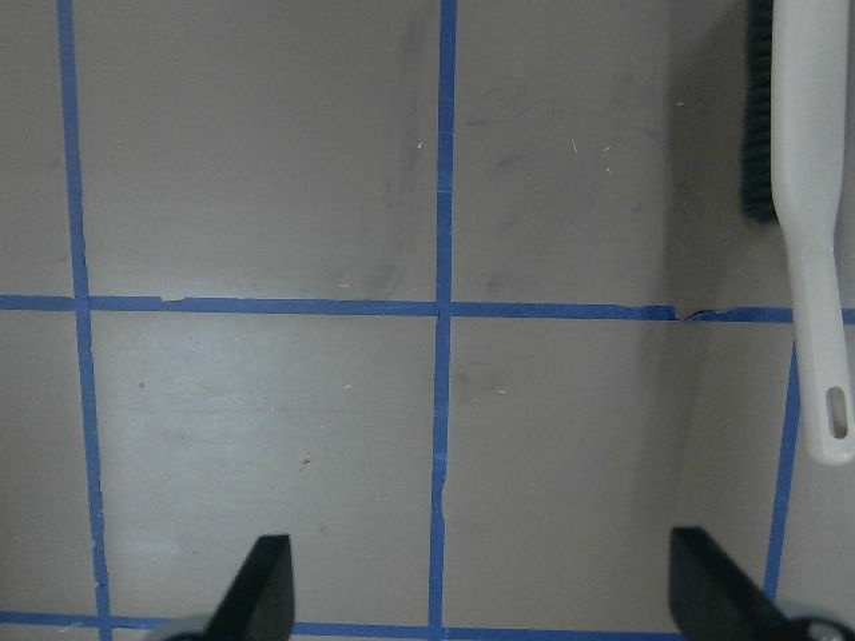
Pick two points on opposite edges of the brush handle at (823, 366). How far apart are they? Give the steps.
Physical span ≈ 12.1 cm
Endpoints: (814, 242), (830, 463)
Span in pixels = √((830 - 814)² + (463 - 242)²) = 222 px
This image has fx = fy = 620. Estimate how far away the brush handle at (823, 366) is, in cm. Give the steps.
Distance = focal length · physical span / span in pixels = 620 · 12.1 / 222 = 33.8 cm
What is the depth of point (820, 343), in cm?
33.6
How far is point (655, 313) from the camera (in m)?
0.411
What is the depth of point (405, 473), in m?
0.433
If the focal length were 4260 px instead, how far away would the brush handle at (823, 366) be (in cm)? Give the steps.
Distance = focal length · physical span / span in pixels = 4260 · 12.1 / 222 = 232.2 cm
